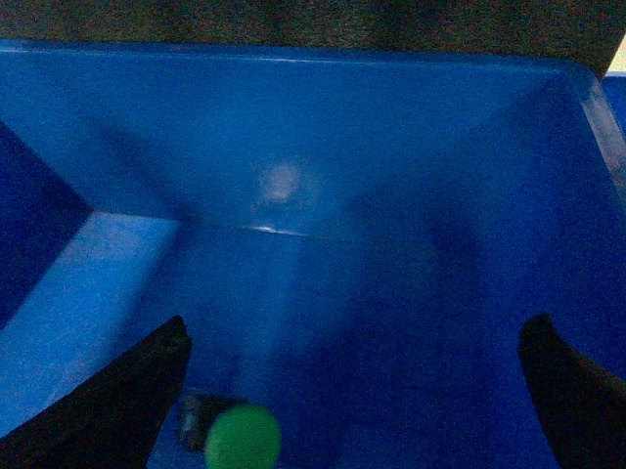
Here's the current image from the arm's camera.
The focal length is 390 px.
Quick one: the surface at column 167, row 244 or the surface at column 254, row 42, which is farther out from the camera?
Answer:
The surface at column 167, row 244.
which of the surface at column 554, row 243 and the surface at column 27, row 86 does the camera see from farther away
Answer:
The surface at column 27, row 86.
Between the surface at column 167, row 244 and the surface at column 260, row 129, how far is it? Measure in centimetres.
Answer:
Roughly 16.0 centimetres.
Give me the range from the camera to the surface at column 180, row 102. Measure in centimetres.
Answer:
Roughly 27.7 centimetres.
How far away from the viewer does the surface at column 70, row 115 sit? Measure in centimetres.
Answer:
Roughly 30.9 centimetres.
Along the viewing direction, how far away is the surface at column 260, row 129? Measure in centimetres.
Answer:
Roughly 28.0 centimetres.
